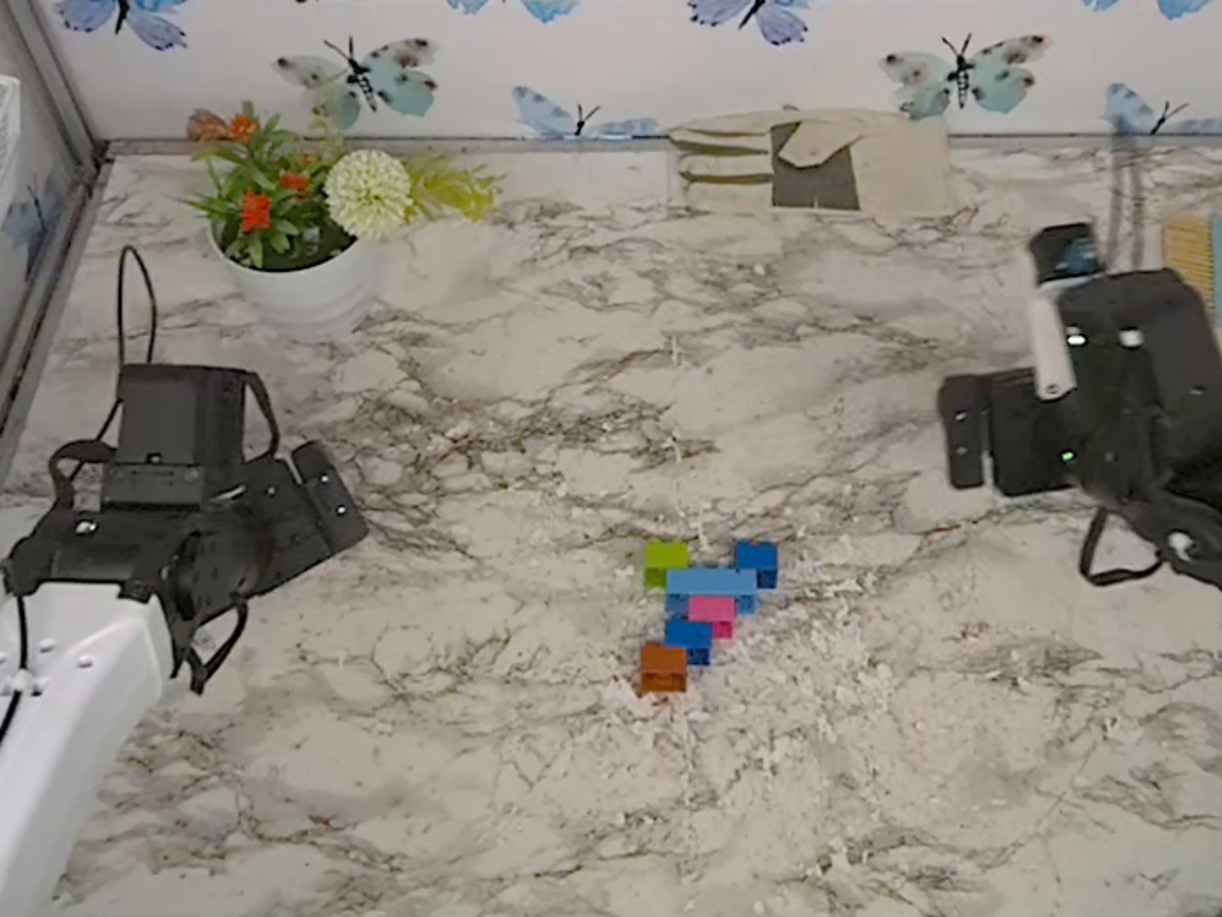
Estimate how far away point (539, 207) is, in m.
1.194
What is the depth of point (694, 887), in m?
0.830
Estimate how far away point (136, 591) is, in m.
0.563
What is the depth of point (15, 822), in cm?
46.6
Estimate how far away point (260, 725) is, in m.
0.897
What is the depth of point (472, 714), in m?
0.900
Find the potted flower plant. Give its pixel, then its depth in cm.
(295, 223), 97.9 cm
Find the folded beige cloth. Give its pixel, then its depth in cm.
(839, 161), 122.2 cm
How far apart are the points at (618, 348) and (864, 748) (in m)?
0.371
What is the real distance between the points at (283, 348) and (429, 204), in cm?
18.5
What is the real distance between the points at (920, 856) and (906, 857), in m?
0.009
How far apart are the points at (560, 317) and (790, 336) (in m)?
0.192
